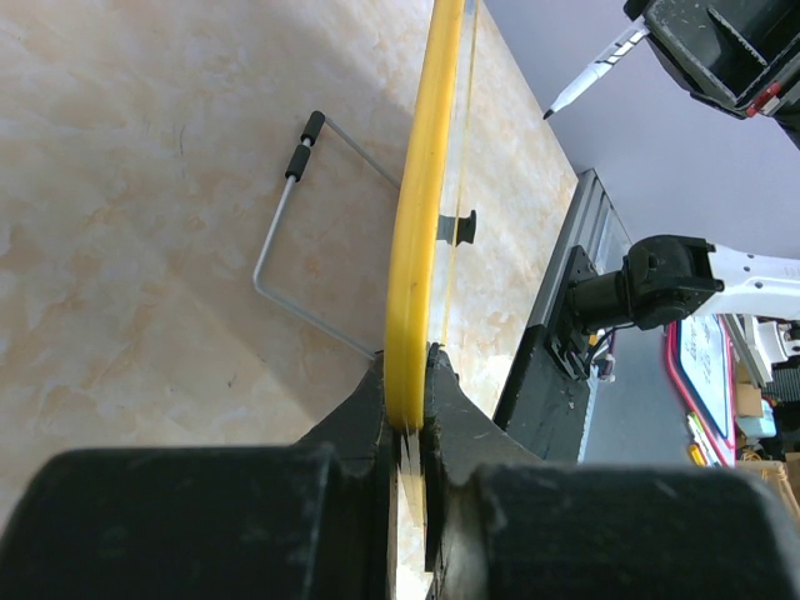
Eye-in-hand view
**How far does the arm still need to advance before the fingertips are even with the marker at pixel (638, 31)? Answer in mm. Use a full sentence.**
In the gripper's forward direction, the gap from the tips to the marker at pixel (638, 31) measures 199 millimeters.

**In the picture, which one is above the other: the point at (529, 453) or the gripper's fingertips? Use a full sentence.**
The gripper's fingertips appear above the point at (529, 453) in the picture.

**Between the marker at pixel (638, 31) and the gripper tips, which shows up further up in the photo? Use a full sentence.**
In the photo, the marker at pixel (638, 31) appears further up.

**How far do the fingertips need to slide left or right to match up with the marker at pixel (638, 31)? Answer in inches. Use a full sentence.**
With respect to the gripper tips, the lateral displacement of the marker at pixel (638, 31) is 4.8 inches right.

